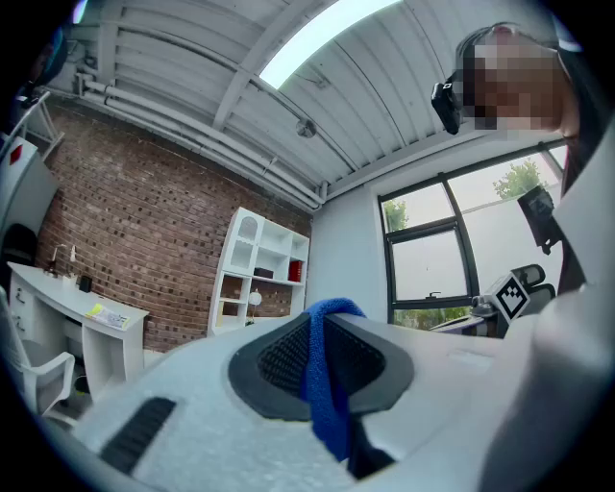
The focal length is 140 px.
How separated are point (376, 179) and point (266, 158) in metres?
1.556

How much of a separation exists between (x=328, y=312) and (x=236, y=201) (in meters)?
1.937

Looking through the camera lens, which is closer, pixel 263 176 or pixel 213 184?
pixel 213 184

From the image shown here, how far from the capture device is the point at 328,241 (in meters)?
2.186

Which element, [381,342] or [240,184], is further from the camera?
[240,184]

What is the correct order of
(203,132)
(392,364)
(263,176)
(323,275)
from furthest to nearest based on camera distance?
(323,275), (263,176), (203,132), (392,364)

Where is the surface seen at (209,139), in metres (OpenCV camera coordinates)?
(-1.132, -1.185, 1.224)

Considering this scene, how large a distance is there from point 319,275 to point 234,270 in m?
1.226

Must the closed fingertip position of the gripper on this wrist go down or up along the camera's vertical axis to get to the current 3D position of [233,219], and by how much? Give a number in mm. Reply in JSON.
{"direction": "up", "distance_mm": 333}

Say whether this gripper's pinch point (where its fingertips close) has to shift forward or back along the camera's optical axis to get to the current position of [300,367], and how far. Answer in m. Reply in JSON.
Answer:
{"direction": "back", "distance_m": 0.023}

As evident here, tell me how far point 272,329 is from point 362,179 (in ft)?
7.258

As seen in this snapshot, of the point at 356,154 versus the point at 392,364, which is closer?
the point at 392,364

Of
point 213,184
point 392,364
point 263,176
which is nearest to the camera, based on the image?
point 392,364

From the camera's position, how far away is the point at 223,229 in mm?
1511

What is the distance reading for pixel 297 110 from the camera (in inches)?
49.88

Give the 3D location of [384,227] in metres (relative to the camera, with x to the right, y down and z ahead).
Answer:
(0.986, -0.239, 1.810)

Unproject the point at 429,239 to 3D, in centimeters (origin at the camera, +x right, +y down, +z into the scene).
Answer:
(136.6, -6.2, 141.2)

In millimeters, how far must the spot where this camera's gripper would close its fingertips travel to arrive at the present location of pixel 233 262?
1358

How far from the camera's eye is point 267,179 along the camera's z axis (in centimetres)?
178.5

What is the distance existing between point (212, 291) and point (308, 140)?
2.095 meters

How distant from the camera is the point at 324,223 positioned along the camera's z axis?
2365mm

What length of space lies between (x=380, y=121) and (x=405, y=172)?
27.62 inches

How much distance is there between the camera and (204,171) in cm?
142.0

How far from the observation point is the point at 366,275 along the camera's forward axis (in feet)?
5.322

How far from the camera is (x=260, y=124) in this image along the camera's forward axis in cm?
141.3

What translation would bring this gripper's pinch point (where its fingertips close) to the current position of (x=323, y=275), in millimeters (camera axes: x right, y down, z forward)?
(172, 385, 1959)

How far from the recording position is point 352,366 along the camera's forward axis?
73mm
